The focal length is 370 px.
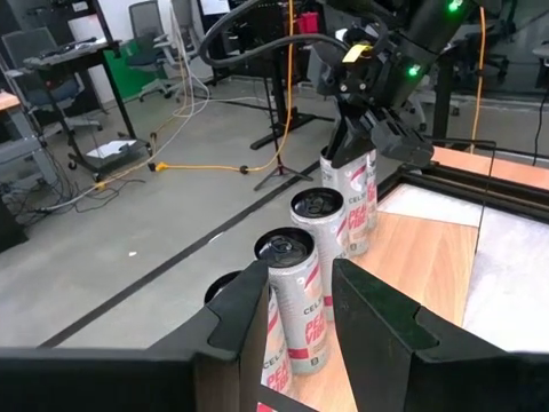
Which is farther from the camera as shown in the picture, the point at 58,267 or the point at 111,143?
the point at 111,143

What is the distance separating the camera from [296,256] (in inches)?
12.50

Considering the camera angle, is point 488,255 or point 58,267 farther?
point 58,267

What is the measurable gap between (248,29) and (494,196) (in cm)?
224.8

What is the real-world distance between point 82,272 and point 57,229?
629 mm

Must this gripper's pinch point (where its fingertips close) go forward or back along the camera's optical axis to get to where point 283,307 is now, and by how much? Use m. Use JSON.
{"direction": "forward", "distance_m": 0.213}

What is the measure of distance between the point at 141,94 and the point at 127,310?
3734mm

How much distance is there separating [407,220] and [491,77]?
137.11 inches

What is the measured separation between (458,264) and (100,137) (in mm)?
3760

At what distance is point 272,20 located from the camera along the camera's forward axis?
2.32 metres

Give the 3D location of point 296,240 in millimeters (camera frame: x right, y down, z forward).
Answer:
(20, 31, 333)

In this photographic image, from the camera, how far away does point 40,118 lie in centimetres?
380.5

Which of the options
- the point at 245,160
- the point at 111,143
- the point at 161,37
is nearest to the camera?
the point at 245,160

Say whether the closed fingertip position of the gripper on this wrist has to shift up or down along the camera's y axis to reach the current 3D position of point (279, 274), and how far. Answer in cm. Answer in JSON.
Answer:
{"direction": "down", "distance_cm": 3.6}

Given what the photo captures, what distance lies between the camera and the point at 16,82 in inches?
141.70

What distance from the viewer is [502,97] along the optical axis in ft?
9.88

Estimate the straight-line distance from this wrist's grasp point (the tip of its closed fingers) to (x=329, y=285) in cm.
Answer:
30.1

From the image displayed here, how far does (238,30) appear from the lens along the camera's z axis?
2.56 meters

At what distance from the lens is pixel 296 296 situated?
318 millimetres

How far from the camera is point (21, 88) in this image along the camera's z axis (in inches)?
142.41

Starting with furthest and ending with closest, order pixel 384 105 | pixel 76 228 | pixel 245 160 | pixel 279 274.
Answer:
pixel 245 160 → pixel 76 228 → pixel 384 105 → pixel 279 274

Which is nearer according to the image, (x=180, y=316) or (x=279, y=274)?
(x=279, y=274)

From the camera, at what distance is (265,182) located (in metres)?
2.57

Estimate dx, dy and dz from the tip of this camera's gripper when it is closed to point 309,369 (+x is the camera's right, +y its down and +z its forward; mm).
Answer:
(29, 146, 265)

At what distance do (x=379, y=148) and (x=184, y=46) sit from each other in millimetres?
4458

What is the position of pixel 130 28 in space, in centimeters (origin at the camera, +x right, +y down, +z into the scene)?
(-173.4, -214.3, 438.9)

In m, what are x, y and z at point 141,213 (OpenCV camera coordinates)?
(-0.897, 0.051, 2.454)
